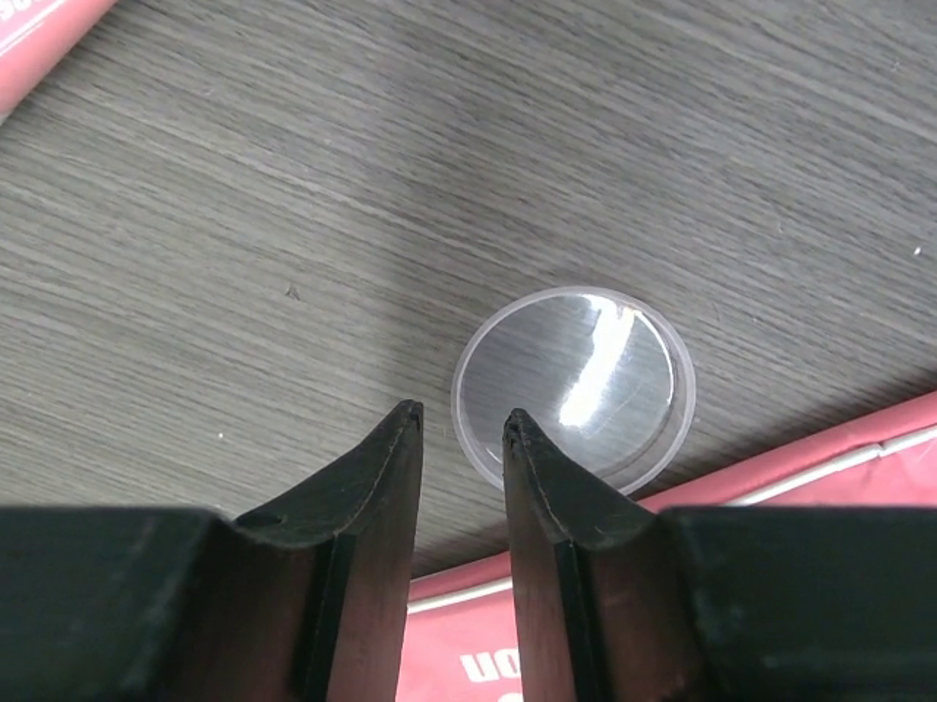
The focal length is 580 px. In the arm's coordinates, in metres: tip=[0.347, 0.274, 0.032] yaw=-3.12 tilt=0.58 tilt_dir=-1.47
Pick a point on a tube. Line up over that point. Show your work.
Tube: pixel (40, 29)
Spot straight below the gripper: (463, 396)
Offset right in the image: about -0.090 m
Offset up in the image: about 0.090 m
Image right, in the arm's axes = (cos(yaw), sin(yaw)) = (cos(-3.12), sin(-3.12)) = (-1.000, -0.022)
Image up, in the arm's axes = (-sin(yaw), cos(yaw)) = (0.022, -1.000)
Move = offset right * image right + offset up * image up = -0.090 * (-1.000, -0.022) + 0.090 * (0.022, -1.000) = (0.092, -0.088) m
Goal = tip + move = (0.347, 0.274) + (0.092, -0.088) = (0.439, 0.186) m
Distance to move = sqrt(0.092^2 + (-0.088)^2) = 0.127 m
Lined up to begin with (within 0.02 m)? 0.127 >= 0.02, so no
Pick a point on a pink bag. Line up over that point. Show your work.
Pink bag: pixel (876, 459)
Spot straight below the gripper: (463, 396)
Offset right in the image: about 0.113 m
Offset up in the image: about -0.010 m
Image right, in the arm's axes = (cos(yaw), sin(yaw)) = (cos(-3.12), sin(-3.12)) = (-1.000, -0.022)
Image up, in the arm's axes = (-sin(yaw), cos(yaw)) = (0.022, -1.000)
Move = offset right * image right + offset up * image up = 0.113 * (-1.000, -0.022) + (-0.010) * (0.022, -1.000) = (-0.113, 0.008) m
Goal = tip + move = (0.347, 0.274) + (-0.113, 0.008) = (0.234, 0.282) m
Distance to move = sqrt((-0.113)^2 + 0.008^2) = 0.113 m
Lined up to begin with (within 0.02 m)? 0.113 >= 0.02, so no
